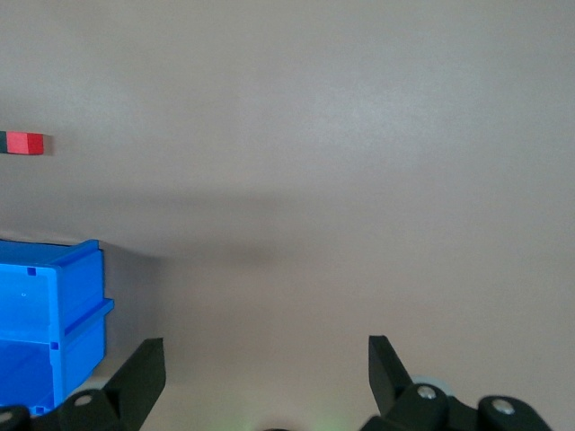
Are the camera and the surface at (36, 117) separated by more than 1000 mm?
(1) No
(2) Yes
1
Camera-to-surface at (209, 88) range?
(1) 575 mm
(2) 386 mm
1
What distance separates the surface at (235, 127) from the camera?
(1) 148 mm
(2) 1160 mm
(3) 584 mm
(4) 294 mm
3
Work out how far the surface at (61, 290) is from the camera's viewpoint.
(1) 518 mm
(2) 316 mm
1
